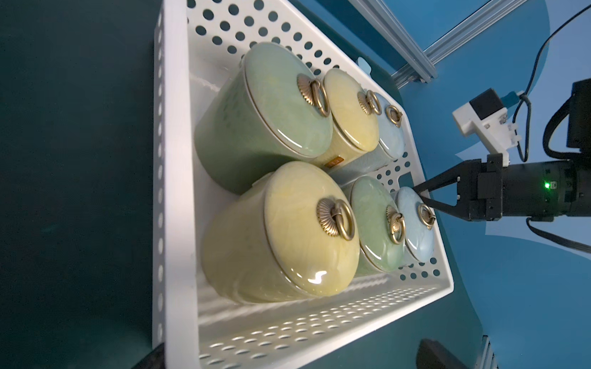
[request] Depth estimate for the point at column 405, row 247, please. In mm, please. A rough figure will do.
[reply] approx. 217 mm
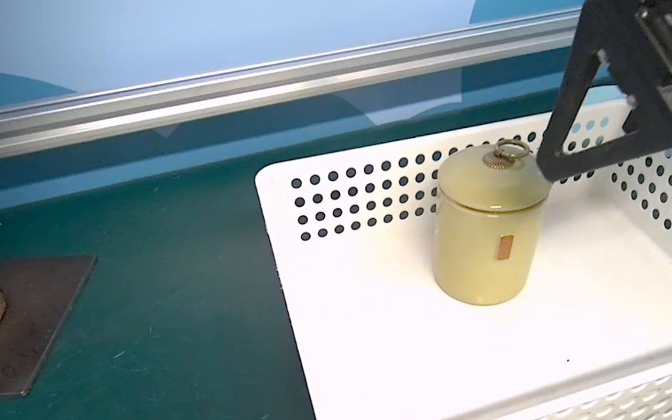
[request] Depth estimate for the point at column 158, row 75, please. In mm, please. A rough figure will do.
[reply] approx. 540 mm
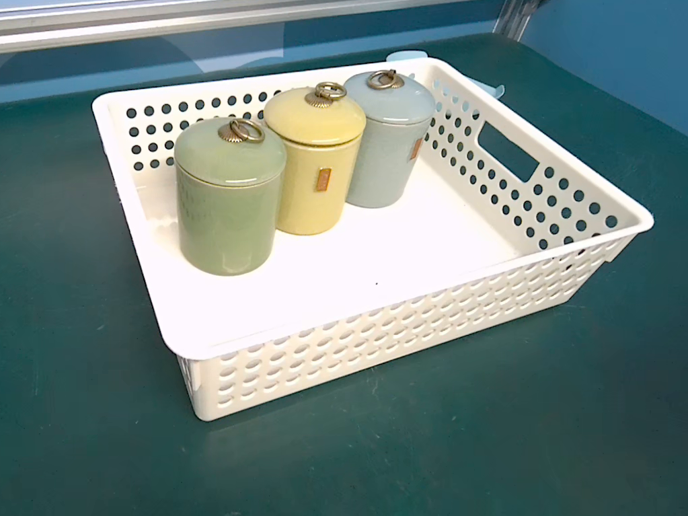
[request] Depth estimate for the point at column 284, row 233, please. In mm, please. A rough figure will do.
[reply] approx. 379 mm
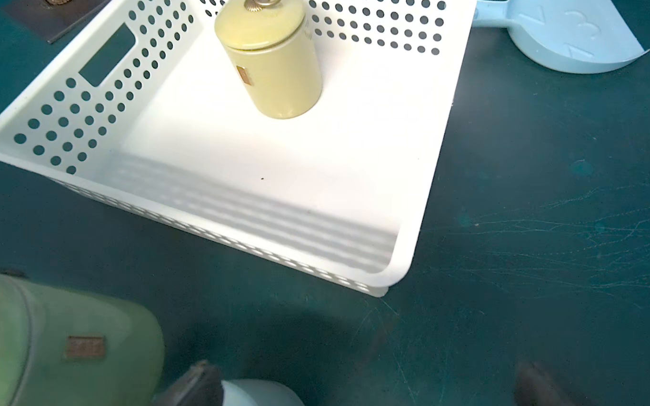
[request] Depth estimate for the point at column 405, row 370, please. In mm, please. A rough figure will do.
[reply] approx. 230 mm
